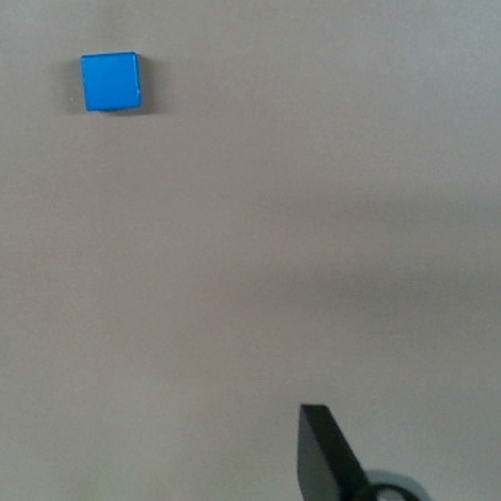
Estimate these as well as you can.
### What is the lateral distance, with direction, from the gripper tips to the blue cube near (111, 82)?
Probably 45 mm left.

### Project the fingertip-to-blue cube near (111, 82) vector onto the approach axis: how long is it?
365 mm more.

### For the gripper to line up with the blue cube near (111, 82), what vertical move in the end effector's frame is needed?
You need 136 mm up.

